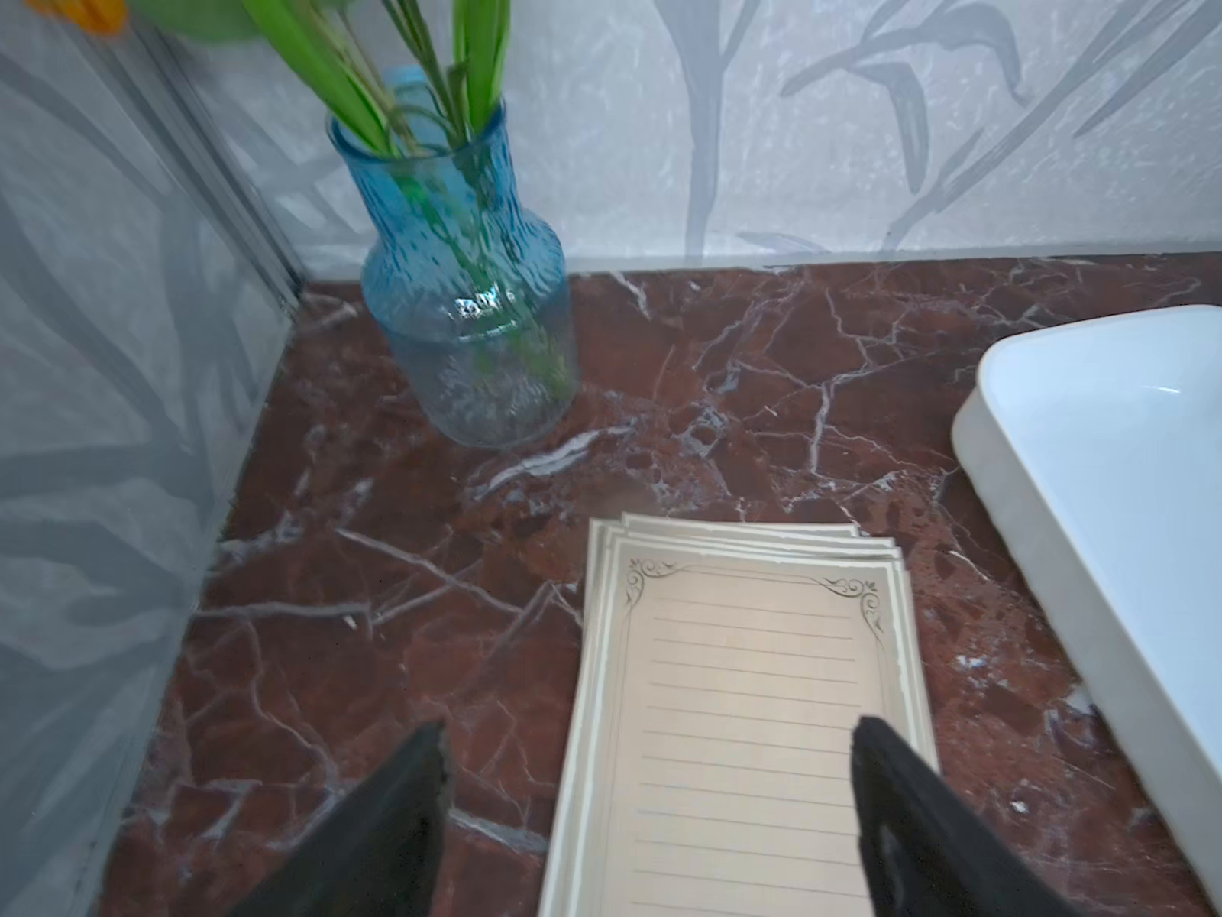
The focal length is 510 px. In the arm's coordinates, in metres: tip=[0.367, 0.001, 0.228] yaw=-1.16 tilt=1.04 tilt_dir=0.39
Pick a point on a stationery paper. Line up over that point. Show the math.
Stationery paper: pixel (747, 628)
Going straight down, the gripper lands at: (638, 789)
Gap right in the image ≈ 0.068 m
Gap up in the image ≈ 0.081 m
Image right, in the arm's axes = (cos(yaw), sin(yaw)) = (cos(-1.16), sin(-1.16)) = (0.399, -0.917)
Image up, in the arm's axes = (-sin(yaw), cos(yaw)) = (0.917, 0.399)
Move = gap right · image right + gap up · image up = 0.068 · (0.399, -0.917) + 0.081 · (0.917, 0.399) = (0.101, -0.030) m
Target = tip + move = (0.367, 0.001) + (0.101, -0.030) = (0.468, -0.029) m
Length of the move = √(0.101² + (-0.030)²) = 0.105 m
Already lined up (within 0.02 m)? 0.105 ≥ 0.02, so no
